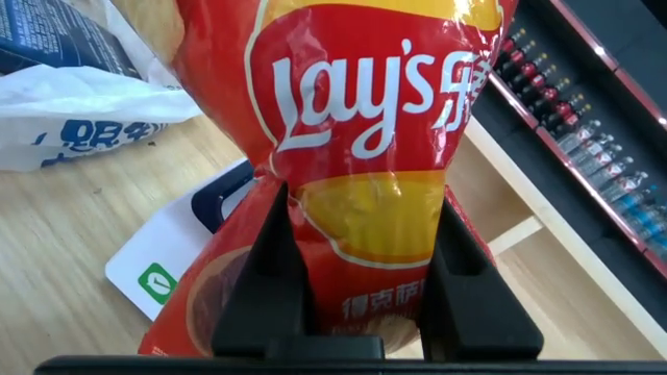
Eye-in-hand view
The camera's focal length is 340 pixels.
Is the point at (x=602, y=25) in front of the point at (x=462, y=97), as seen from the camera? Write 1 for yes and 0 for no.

0

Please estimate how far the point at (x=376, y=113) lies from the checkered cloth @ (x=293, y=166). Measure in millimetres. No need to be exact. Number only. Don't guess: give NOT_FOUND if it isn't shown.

NOT_FOUND

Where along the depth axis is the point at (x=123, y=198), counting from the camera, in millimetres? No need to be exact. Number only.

216

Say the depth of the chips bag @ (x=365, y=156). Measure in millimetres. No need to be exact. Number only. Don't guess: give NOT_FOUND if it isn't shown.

65

